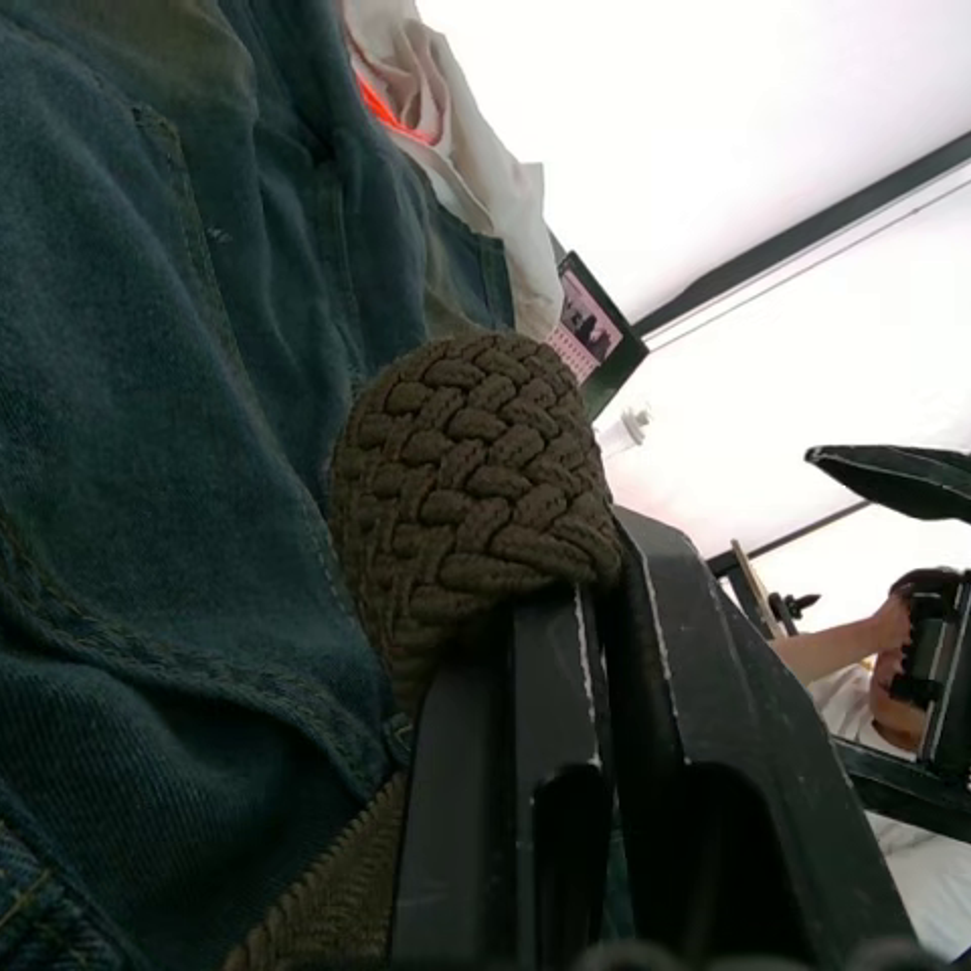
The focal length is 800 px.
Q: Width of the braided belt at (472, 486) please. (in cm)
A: Probably around 3.0 cm.
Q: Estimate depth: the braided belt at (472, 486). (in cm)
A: 7.6 cm from the camera.
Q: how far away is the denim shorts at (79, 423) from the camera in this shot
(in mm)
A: About 145 mm from the camera.
